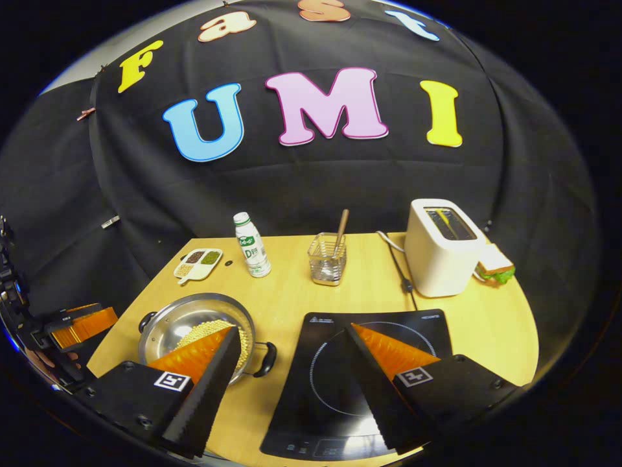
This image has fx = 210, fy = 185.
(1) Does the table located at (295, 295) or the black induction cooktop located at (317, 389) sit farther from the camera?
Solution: the table
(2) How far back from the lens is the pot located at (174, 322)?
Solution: approx. 0.37 m
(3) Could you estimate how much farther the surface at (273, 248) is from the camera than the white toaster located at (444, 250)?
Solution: approx. 0.36 m
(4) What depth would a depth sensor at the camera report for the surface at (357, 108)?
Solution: approx. 0.57 m
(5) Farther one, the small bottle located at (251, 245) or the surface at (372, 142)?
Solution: the surface at (372, 142)
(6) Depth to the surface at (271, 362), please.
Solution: approx. 0.31 m
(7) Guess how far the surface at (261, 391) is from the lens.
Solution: approx. 0.27 m
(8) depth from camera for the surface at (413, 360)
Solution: approx. 0.08 m
